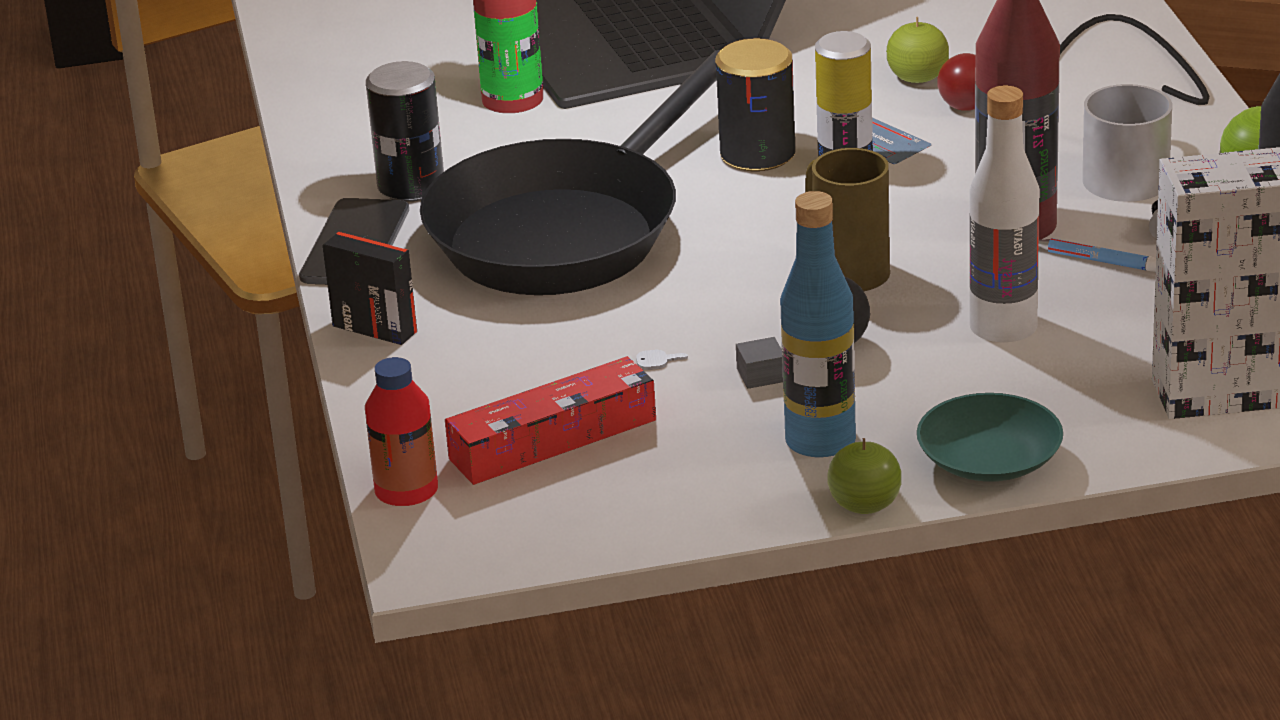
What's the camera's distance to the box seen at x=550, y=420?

It's about 272 centimetres away.

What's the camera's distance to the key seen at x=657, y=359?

It's about 286 centimetres away.

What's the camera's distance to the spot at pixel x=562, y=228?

It's about 306 centimetres away.

